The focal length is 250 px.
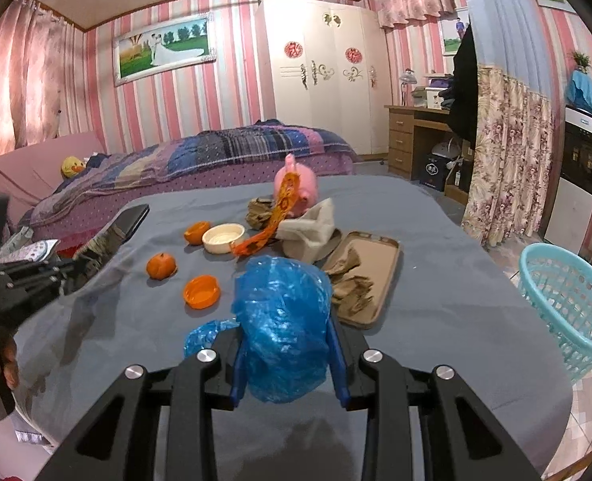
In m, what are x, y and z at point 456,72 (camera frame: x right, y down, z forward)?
(1.139, -1.186, 1.145)

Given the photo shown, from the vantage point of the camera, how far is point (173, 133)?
2.60m

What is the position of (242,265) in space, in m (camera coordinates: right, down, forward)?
(-0.066, 0.030, 0.297)

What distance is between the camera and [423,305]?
21.4cm

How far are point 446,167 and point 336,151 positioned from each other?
124.3 cm

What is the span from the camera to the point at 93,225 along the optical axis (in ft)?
3.38

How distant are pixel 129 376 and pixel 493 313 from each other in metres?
0.29

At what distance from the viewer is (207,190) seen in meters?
0.57

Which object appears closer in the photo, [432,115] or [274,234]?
[274,234]

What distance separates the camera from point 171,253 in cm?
33.3

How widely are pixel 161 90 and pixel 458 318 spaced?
11.056ft

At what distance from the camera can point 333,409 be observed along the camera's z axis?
141 millimetres

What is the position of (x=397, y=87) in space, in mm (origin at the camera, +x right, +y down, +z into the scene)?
(1313, -1960, 2507)

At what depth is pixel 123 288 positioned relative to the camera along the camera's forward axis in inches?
10.49

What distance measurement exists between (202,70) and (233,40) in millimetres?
562

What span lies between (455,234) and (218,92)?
3.14 m

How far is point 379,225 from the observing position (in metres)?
0.36

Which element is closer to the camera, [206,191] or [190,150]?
[206,191]

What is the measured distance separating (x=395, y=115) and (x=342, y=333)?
2.62 m

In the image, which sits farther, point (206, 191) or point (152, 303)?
point (206, 191)

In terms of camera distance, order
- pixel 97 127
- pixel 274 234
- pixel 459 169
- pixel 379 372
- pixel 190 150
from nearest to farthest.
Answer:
pixel 379 372, pixel 274 234, pixel 190 150, pixel 459 169, pixel 97 127

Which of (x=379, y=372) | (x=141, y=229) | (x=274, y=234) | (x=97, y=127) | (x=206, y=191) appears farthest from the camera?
(x=97, y=127)

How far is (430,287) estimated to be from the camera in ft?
0.77
